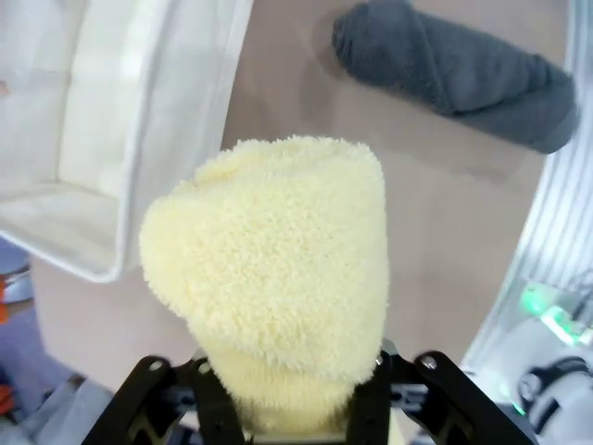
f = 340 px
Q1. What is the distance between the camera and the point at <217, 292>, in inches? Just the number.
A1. 3.1

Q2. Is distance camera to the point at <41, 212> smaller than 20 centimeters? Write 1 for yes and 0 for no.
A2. 0

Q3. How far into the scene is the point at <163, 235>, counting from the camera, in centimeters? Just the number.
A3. 8.0

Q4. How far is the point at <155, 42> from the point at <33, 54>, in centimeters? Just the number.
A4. 22.1

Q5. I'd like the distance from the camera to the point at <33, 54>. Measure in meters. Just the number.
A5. 0.237

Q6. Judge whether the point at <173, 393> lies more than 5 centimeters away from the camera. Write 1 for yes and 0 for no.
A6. 1

